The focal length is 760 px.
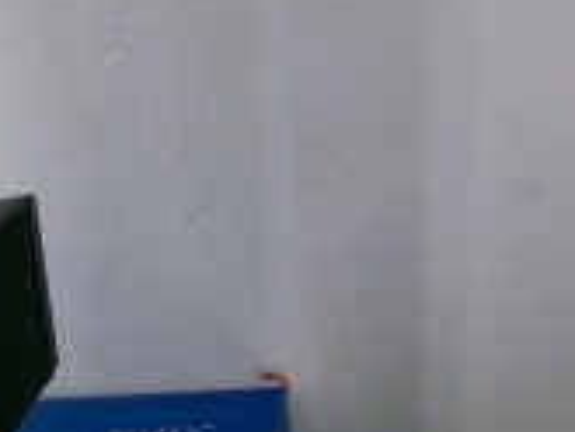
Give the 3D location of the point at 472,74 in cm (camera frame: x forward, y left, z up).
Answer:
(21.9, -5.5, 4.2)

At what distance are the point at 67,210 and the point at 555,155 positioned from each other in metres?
0.152

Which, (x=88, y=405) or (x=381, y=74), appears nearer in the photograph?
(x=381, y=74)

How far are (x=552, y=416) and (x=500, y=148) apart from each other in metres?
0.093

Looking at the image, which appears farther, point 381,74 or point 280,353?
point 280,353

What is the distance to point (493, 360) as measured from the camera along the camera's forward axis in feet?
0.795

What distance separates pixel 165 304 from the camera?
0.248m

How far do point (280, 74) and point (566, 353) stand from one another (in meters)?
0.127

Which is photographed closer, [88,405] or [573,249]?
[573,249]

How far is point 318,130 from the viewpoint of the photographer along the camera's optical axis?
228 mm

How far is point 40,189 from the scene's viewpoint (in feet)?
0.793

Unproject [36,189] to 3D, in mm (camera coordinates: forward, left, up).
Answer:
(242, 78, 8)

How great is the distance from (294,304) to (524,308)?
2.89 inches

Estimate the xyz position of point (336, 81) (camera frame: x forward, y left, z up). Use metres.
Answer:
(0.224, -0.015, 0.040)

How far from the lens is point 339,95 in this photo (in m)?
0.225

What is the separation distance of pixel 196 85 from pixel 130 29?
0.082 ft

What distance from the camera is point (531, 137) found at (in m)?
0.222

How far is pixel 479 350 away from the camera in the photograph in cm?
24.2

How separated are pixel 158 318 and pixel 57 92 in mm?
78

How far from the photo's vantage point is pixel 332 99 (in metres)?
0.225

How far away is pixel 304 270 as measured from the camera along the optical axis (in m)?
0.240
